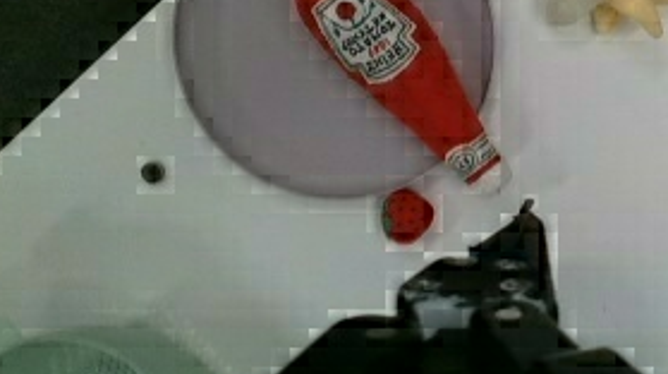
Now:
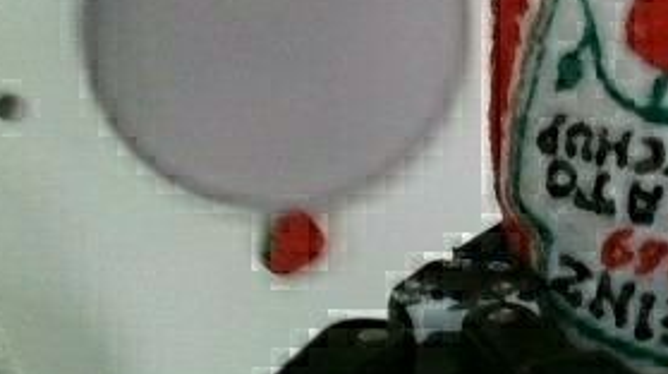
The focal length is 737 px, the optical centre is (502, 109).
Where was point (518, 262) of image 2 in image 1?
on the gripper
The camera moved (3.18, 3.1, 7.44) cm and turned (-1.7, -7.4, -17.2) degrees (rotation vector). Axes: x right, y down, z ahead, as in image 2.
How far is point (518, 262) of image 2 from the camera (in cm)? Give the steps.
In image 1: it moves with the camera, so can't triangulate
Depth ≈ 14.1 cm
